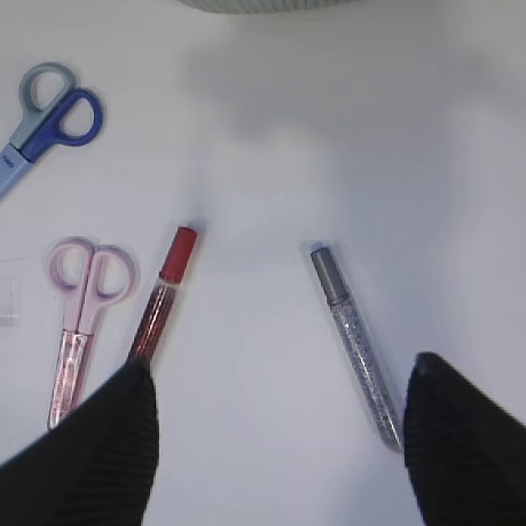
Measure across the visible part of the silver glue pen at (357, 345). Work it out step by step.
Physical size ≈ 13.0 cm
Edge pixels: (318, 247), (400, 452)
Size in pixels = √((400 − 318)² + (452 − 247)²) = 221 px
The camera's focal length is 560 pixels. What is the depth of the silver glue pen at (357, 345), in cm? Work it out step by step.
Distance from the camera = focal length × physical size ÷ size in pixels = 560 × 13.0 ÷ 221 = 32.9 cm
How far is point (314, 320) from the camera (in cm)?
33.8
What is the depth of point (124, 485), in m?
0.10
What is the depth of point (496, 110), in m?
0.32
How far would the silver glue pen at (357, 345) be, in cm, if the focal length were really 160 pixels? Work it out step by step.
Distance from the camera = focal length × physical size ÷ size in pixels = 160 × 13.0 ÷ 221 = 9.4 cm
